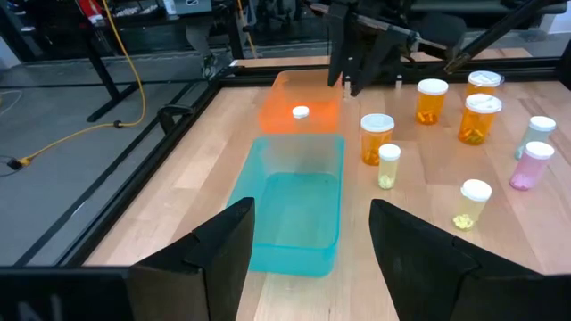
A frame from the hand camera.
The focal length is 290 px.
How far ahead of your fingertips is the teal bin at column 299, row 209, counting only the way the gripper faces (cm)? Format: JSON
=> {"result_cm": 25.1}
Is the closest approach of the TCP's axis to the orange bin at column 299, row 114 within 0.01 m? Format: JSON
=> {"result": false}
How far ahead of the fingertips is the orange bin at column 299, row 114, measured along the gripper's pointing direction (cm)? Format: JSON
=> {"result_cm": 35.9}
